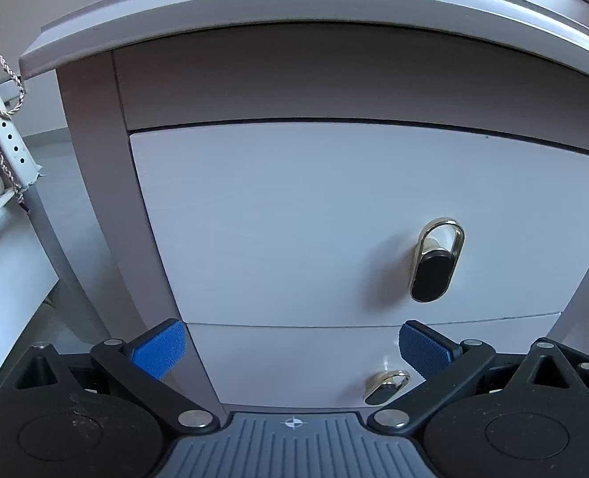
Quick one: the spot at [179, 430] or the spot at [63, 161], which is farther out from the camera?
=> The spot at [63, 161].
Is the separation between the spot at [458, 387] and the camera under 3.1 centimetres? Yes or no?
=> No.
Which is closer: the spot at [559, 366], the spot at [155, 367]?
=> The spot at [559, 366].
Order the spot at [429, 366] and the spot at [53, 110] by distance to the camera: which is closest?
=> The spot at [429, 366].
